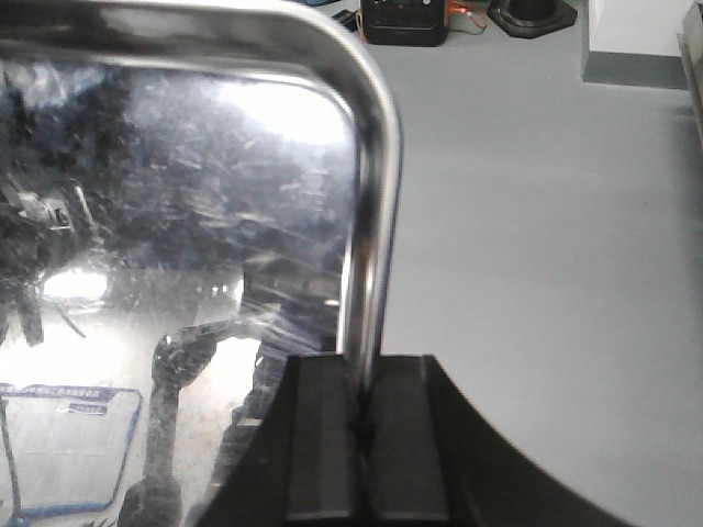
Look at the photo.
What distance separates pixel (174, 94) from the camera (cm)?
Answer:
Approximately 16.6 cm
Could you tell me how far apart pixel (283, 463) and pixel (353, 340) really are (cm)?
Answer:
Approximately 5.2 cm
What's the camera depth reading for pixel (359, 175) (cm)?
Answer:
Approximately 15.8 cm
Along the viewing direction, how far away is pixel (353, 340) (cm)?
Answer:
Approximately 13.4 cm
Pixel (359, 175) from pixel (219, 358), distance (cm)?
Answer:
Approximately 7.4 cm
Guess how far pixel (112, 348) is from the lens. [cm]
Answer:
Approximately 17.8 cm
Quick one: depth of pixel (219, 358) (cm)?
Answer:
Approximately 17.7 cm
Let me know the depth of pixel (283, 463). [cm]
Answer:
Approximately 8.5 cm
